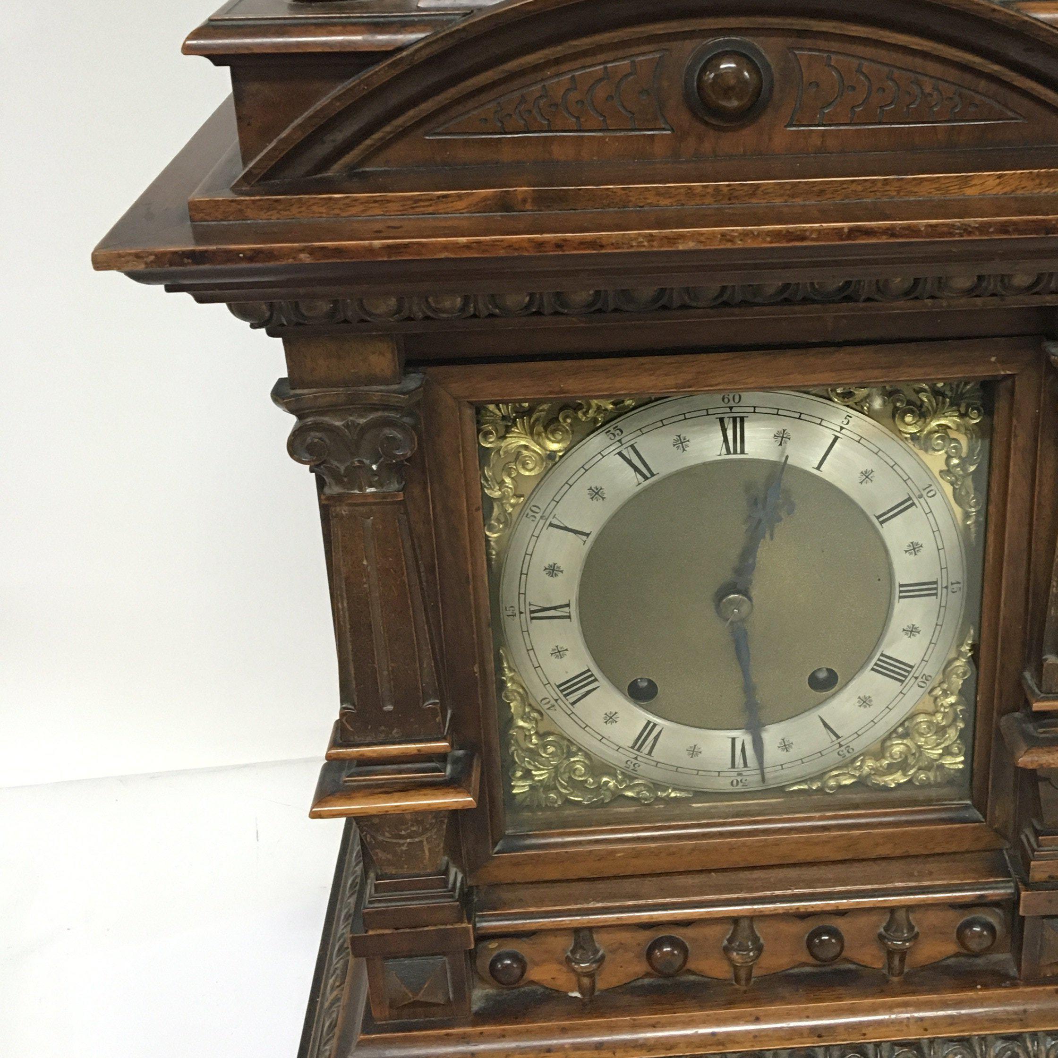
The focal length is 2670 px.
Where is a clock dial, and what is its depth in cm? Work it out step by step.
Pixel: (736, 589)
Edges: (503, 627), (968, 551)
Apparent size = √((968 − 503)² + (627 − 551)²) = 471 px
Physical size ≈ 14.4 cm
Distance = focal length × physical size ÷ apparent size = 2670 × 14.4 ÷ 471 = 81.6 cm
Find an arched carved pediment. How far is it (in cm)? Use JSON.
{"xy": [800, 50], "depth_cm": 72.3}
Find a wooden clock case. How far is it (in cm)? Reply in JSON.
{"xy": [722, 268], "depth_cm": 73.5}
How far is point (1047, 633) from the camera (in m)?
0.820
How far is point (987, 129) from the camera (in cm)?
73.5
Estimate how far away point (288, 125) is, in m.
0.724
